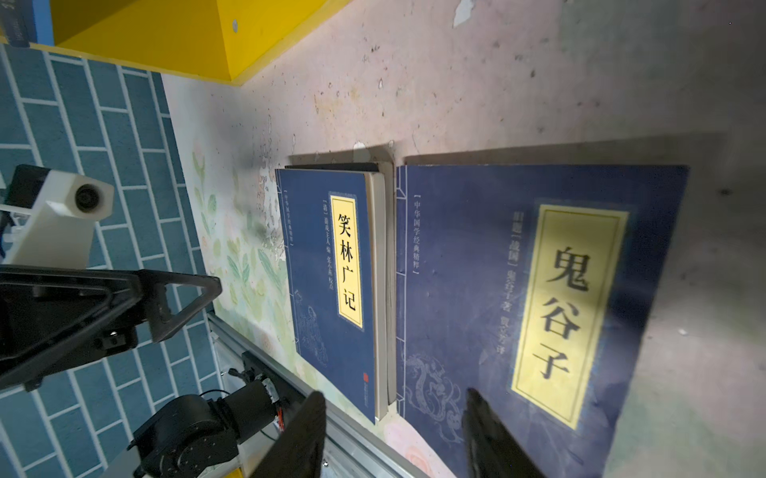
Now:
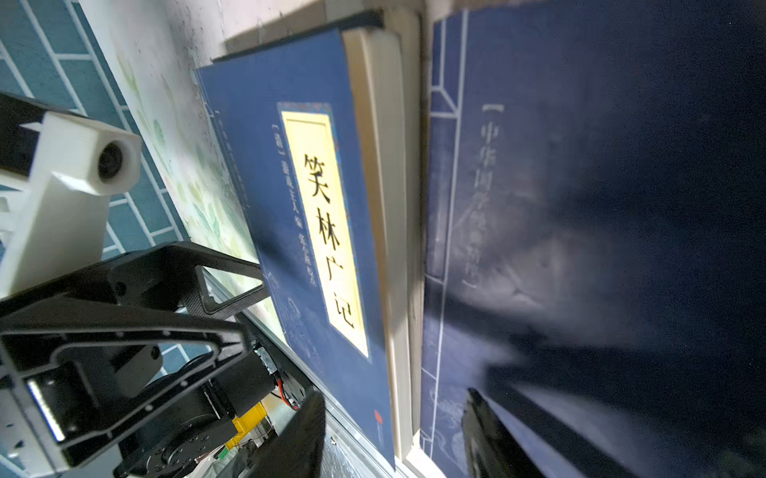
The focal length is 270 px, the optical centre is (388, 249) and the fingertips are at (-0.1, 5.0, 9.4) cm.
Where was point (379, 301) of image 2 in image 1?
[372, 286]
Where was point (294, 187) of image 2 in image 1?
[329, 230]
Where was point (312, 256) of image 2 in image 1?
[334, 269]
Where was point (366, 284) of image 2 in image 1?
[365, 277]
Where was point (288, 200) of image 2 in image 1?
[324, 238]
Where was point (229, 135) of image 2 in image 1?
[290, 203]
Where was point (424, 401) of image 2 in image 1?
[400, 364]
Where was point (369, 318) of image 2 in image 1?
[365, 299]
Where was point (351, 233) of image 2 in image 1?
[359, 250]
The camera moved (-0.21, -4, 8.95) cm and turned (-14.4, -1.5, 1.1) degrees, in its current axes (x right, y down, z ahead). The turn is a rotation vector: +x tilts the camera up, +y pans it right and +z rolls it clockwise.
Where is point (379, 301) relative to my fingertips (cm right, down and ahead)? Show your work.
In image 1: (372, 286)
Lens distortion: small
Without the rotation = (372, 286) rotated by (14.4, 1.5, -1.1) degrees = (379, 218)
Shift in y = 218 - 301 = -83 px
Pixels from centre = 218 - 249 = -31 px
Depth = (focal length * move down - pixels from centre * move ahead) / shift = (270 * (-4) - (-31) * 8.95) / (-83) = (-1080 - (-277.45)) / (-83) = -802.55 / (-83) = 9.7 cm
Right of the camera = (x - centre x) * depth / focal length = (379 - 388) * 9.7 / 270 = -0.3 cm
Down from the camera = (y - centre y) * depth / focal length = (301 - 249) * 9.7 / 270 = 1.9 cm
From the fingertips = (right, down, depth) - fingertips = (-0.3, 1.9, 9.7) - (-0.1, 5.0, 9.4) = (-0.2, -3.1, 0.3) cm
If I closed now, would that point be between the fingertips? no
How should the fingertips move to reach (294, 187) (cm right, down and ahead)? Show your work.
In image 1: (329, 230)
Lens distortion: small
Without the rotation = (329, 230) rotated by (14.4, 1.5, -1.1) degrees = (333, 161)
Shift in x = 333 - 294 = 39 px
Pixels from centre = 333 - 388 = -55 px
Depth = (focal length * move right - pixels from centre * move ahead) / shift = (270 * (-0.21) - (-55) * 8.95) / 39 = (-56.7 - (-492.25)) / 39 = 435.55 / 39 = 11.2 cm
Right of the camera ~ -3.9 cm
Down from the camera ~ -2.4 cm
From the fingertips = (right, down, depth) - fingertips = (-3.9, -2.4, 11.2) - (-0.1, 5.0, 9.4) = (-3.8, -7.4, 1.8) cm
If I closed now, would that point be between the fingertips? no
